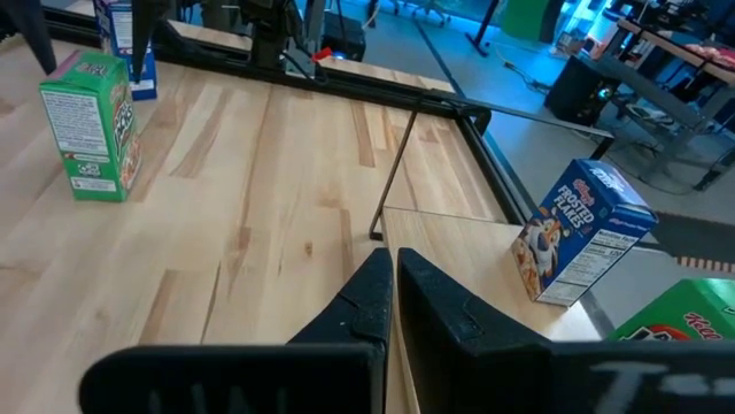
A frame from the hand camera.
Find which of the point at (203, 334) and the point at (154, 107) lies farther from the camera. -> It's the point at (154, 107).
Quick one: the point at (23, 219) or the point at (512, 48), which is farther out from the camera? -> The point at (512, 48) lies farther out.
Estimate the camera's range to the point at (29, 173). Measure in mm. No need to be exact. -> Around 372 millimeters.
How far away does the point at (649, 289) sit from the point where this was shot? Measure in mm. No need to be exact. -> About 1944 millimeters from the camera.
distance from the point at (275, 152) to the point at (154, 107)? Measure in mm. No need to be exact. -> Close to 180 millimeters.
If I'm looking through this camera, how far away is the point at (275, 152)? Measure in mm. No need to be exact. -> Approximately 503 millimeters.
